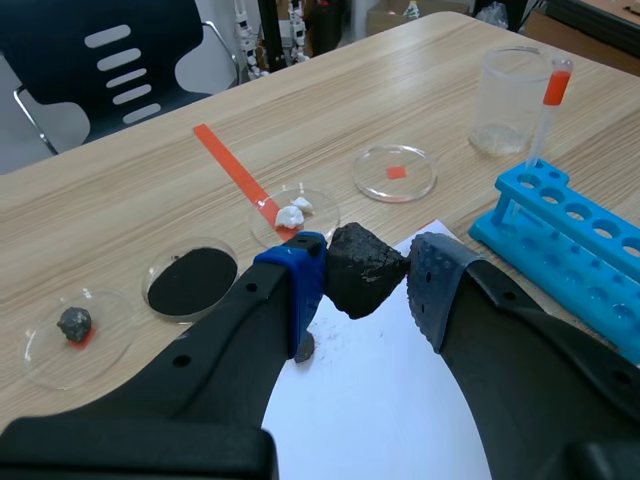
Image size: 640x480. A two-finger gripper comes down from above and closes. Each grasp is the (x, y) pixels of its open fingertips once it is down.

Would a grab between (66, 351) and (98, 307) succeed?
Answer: Yes

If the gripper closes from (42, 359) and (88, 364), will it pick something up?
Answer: No

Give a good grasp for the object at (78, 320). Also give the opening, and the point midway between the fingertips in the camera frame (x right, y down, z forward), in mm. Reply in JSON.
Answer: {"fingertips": [[55, 334], [105, 322]], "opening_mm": 41, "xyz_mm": [-205, 68, 328]}

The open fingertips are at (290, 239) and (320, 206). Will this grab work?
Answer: No

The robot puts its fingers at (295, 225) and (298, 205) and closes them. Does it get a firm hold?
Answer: No

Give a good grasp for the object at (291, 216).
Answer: [[261, 238], [326, 197]]

